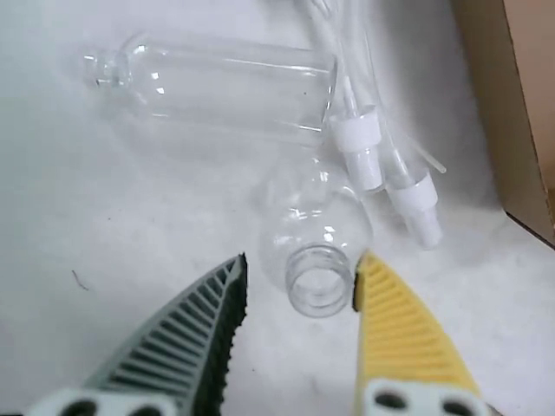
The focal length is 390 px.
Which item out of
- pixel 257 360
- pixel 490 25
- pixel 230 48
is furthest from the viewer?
pixel 257 360

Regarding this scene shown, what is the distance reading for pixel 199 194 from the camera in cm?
22.5

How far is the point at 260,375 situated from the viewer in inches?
10.34

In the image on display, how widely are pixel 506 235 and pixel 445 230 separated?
3.6 cm

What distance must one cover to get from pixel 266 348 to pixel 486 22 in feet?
0.707

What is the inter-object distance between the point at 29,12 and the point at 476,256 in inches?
10.99

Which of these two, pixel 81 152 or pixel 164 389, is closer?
pixel 164 389

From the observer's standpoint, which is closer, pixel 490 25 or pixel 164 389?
pixel 164 389

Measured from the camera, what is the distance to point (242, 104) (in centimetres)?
20.9

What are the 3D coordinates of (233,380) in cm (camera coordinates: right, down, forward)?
(-3.0, 11.6, 26.5)

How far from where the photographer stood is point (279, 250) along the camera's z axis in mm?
234

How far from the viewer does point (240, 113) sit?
210mm

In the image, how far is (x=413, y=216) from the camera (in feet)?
0.699

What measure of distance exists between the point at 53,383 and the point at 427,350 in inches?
10.68

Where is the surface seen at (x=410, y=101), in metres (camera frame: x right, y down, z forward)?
(0.070, -0.057, 0.209)

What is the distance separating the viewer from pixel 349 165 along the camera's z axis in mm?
210

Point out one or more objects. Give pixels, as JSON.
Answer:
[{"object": "clear bottle", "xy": [317, 246]}]

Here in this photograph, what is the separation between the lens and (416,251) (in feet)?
0.771
